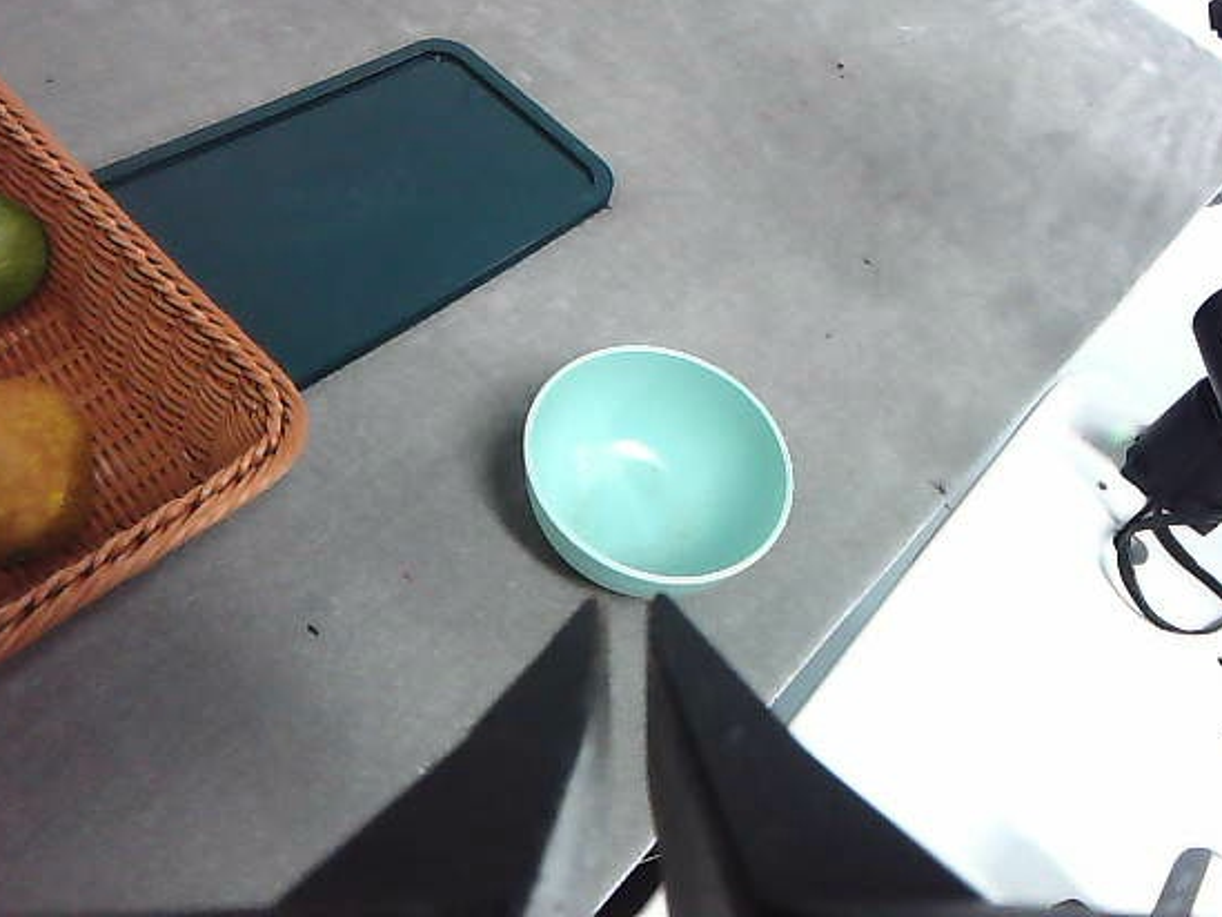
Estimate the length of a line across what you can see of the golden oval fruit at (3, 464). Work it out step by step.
Physical size ≈ 6.8 cm
Edge pixels: (3, 379), (3, 561)
Size in pixels = 561 − 379 = 182 px
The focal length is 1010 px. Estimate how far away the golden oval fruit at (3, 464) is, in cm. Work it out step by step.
Distance = focal length × physical size ÷ size in pixels = 1010 × 6.8 ÷ 182 = 37.7 cm
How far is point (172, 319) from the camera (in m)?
0.41
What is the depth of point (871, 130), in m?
0.71
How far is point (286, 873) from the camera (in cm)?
35.8
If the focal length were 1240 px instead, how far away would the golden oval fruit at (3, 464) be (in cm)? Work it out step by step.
Distance = focal length × physical size ÷ size in pixels = 1240 × 6.8 ÷ 182 = 46.3 cm
